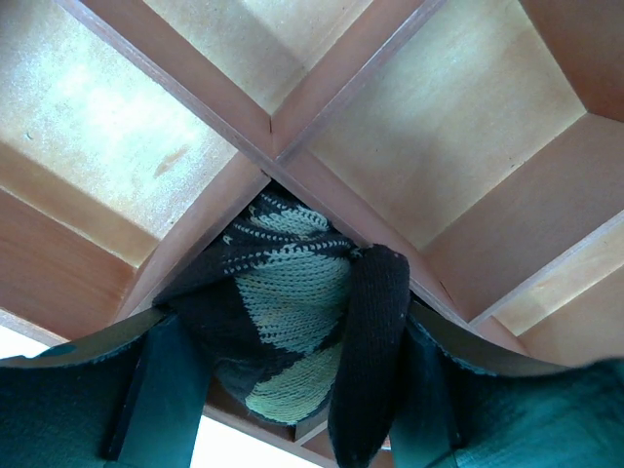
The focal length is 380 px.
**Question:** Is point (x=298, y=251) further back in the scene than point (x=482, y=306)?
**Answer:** No.

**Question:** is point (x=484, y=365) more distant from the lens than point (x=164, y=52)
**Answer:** No.

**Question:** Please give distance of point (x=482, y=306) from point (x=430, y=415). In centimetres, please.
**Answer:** 6

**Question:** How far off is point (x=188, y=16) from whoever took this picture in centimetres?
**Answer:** 11

